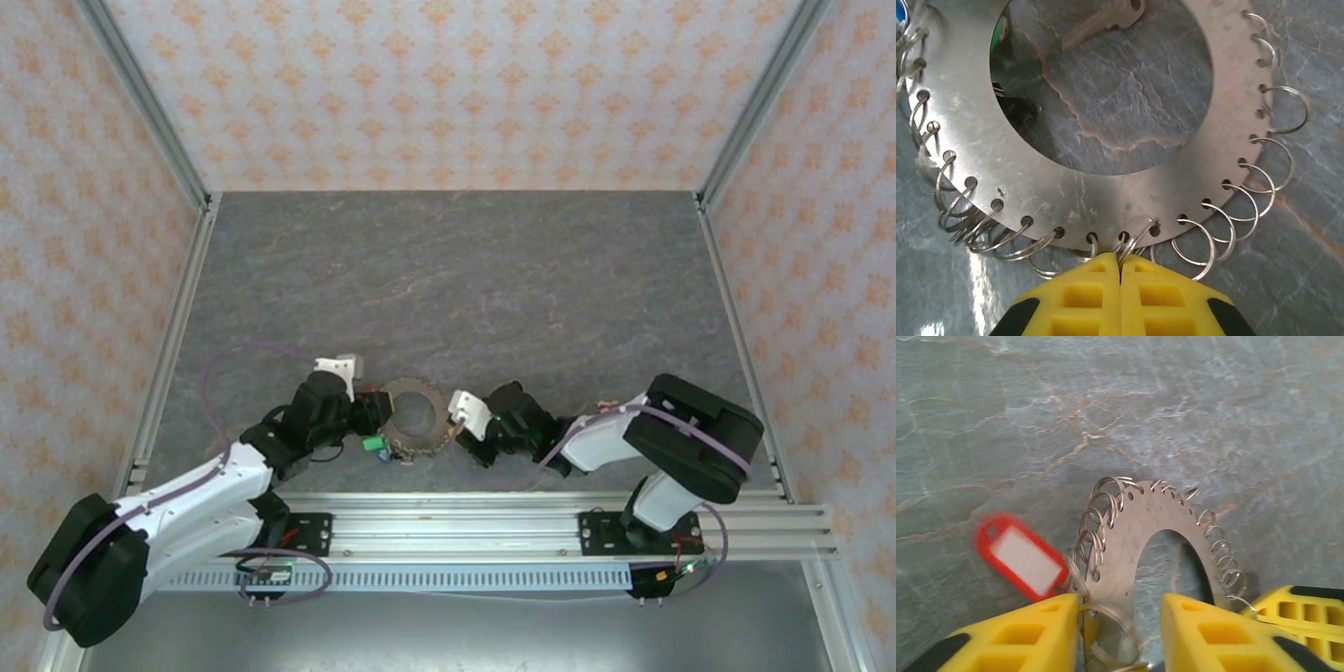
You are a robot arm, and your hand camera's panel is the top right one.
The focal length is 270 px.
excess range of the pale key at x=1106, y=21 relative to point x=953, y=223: 0.05 m
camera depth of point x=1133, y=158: 0.12 m
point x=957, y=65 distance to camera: 0.10 m
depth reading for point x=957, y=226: 0.10 m
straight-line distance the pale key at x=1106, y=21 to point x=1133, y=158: 0.09 m
